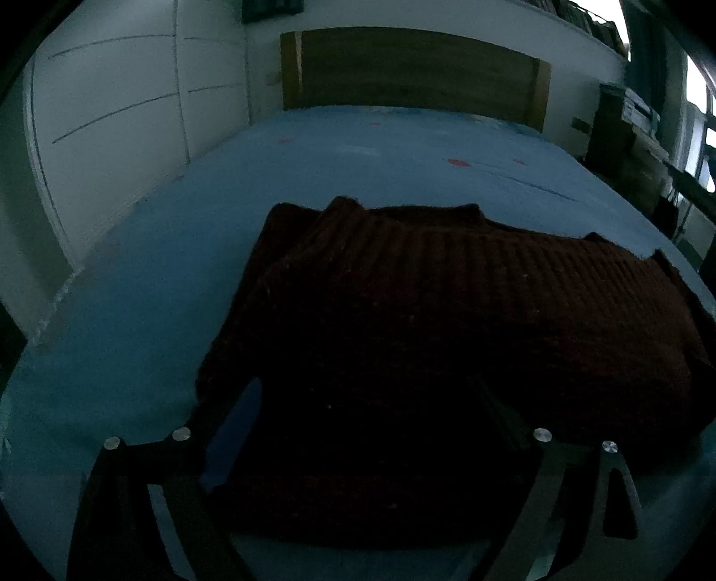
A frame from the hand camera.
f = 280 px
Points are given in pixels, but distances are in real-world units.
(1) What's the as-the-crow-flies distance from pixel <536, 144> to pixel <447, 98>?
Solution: roughly 659 mm
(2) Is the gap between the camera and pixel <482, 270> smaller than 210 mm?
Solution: yes
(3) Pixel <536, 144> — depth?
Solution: Approximately 864 mm.
